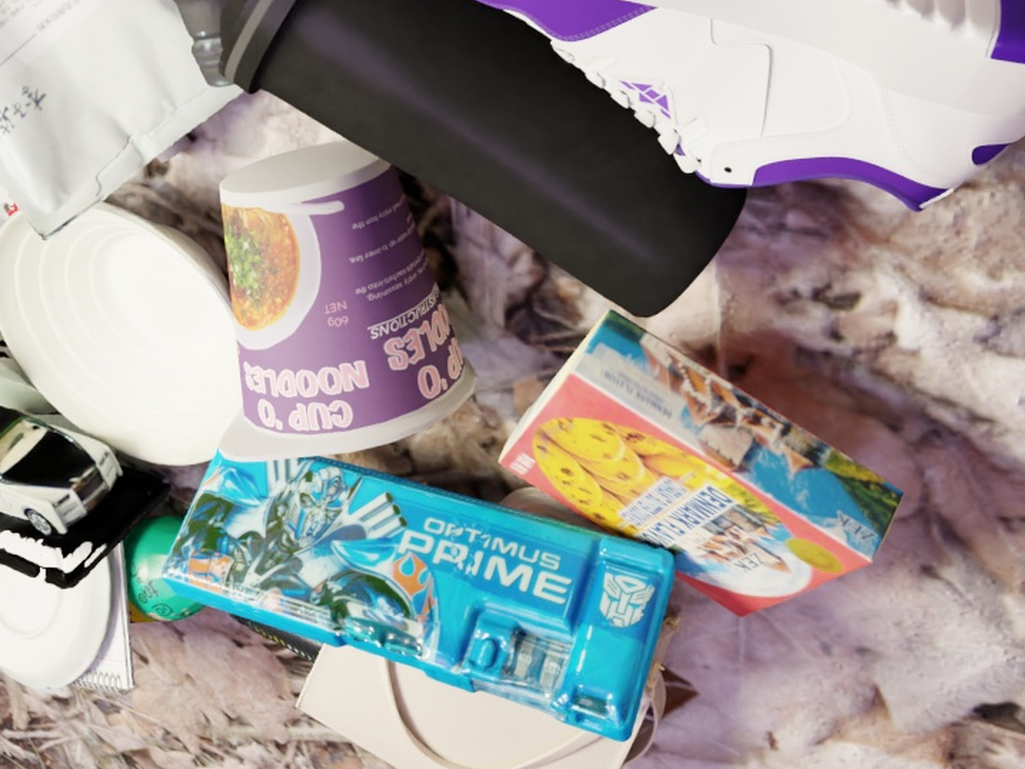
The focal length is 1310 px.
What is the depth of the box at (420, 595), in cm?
67.4
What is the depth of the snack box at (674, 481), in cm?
60.3
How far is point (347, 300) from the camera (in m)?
0.572
